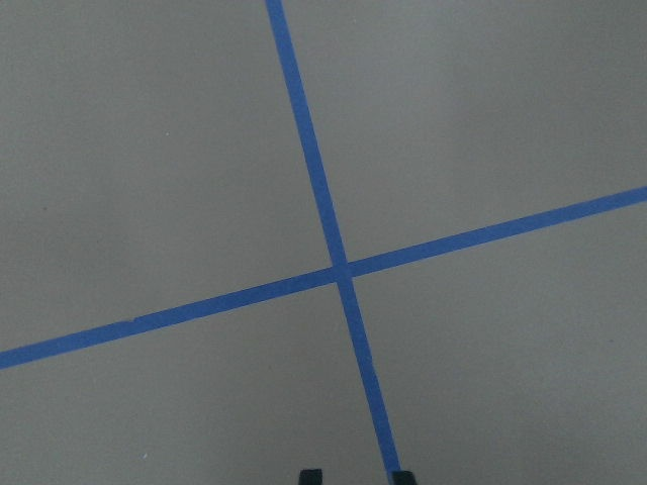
true distance the spot at (x=274, y=414) to the spot at (x=249, y=32): 24.2 centimeters
sensor-to-spot at (x=249, y=32) distance: 29.5 centimeters
lens-to-spot at (x=407, y=50) distance: 30.5 centimeters
the spot at (x=467, y=62) camera range: 30.9 centimeters
